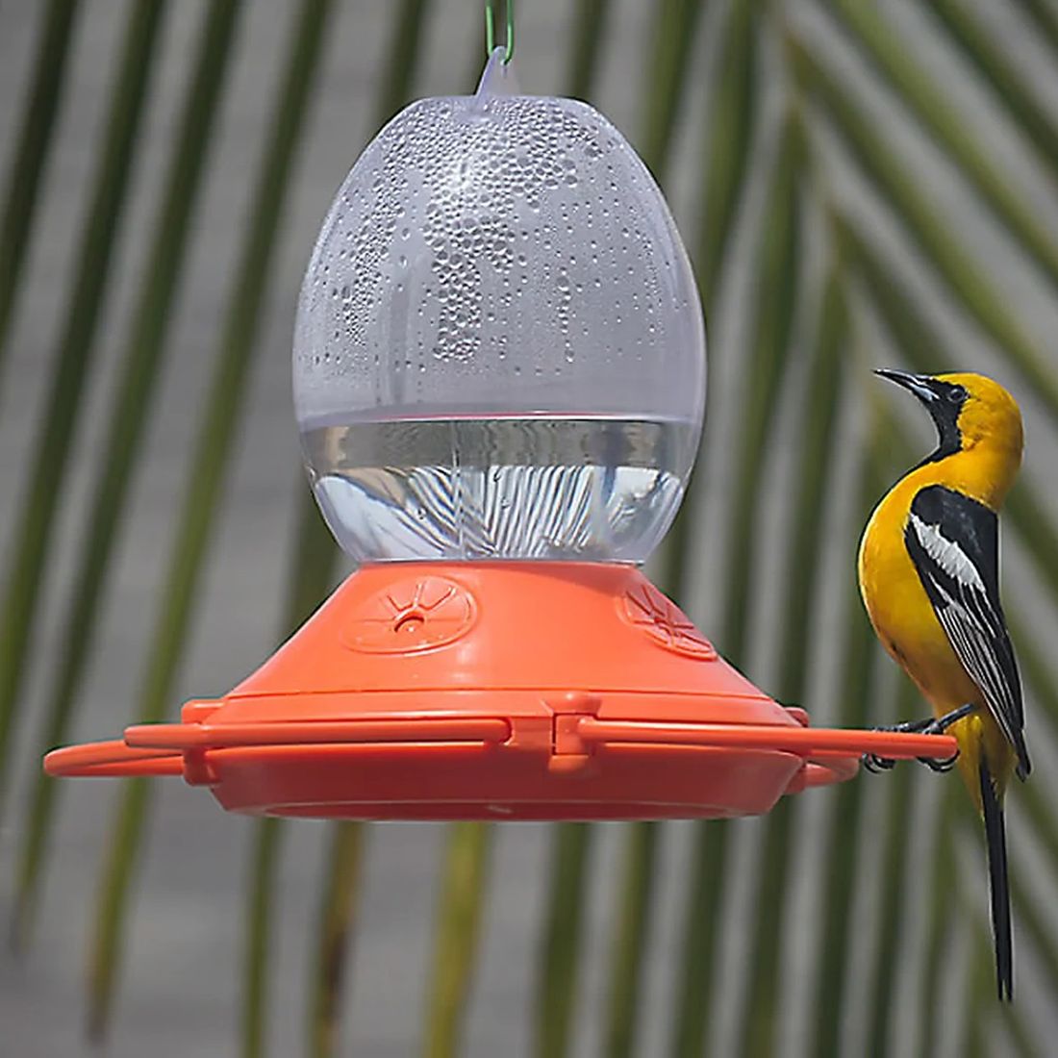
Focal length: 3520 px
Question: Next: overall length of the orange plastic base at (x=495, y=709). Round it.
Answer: About 10 in

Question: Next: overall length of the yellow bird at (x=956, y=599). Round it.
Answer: About 8 in

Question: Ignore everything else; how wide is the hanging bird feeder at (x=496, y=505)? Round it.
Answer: About 10 in

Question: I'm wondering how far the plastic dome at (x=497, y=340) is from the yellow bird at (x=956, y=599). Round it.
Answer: About 7 in

